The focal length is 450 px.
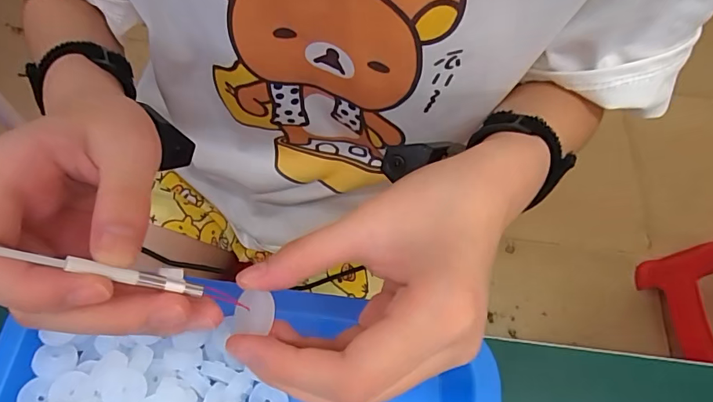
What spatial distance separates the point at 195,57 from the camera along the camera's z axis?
0.347 m

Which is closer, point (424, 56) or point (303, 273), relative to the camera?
point (303, 273)

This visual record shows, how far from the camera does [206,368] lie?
239mm

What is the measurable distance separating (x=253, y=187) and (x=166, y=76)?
0.138 metres

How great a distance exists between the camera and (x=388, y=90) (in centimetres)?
32.2

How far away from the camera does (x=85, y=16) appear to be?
326 millimetres

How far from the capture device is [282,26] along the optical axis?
0.958 feet

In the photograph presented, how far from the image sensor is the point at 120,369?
0.737ft

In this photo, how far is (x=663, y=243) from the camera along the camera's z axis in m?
1.196

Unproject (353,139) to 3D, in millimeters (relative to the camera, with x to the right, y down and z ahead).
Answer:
(-4, -56, 408)

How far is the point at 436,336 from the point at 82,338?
0.204 m

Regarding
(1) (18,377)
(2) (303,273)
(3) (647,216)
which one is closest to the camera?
(2) (303,273)

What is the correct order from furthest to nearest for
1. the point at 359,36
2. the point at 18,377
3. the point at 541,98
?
1. the point at 541,98
2. the point at 359,36
3. the point at 18,377

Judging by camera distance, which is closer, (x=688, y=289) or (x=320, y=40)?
(x=320, y=40)

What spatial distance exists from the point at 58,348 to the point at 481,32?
0.302 metres

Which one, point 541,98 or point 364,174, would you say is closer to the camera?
point 541,98

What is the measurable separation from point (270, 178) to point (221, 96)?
0.103 m

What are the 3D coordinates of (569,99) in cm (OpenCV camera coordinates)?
(14.5, -7.0, 32.5)

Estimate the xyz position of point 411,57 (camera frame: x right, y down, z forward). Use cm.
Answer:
(3.4, -9.1, 29.3)

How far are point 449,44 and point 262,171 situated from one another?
8.98 inches

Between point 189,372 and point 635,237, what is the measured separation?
124.1 centimetres

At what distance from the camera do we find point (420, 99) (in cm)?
32.7

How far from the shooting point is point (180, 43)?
0.336 meters
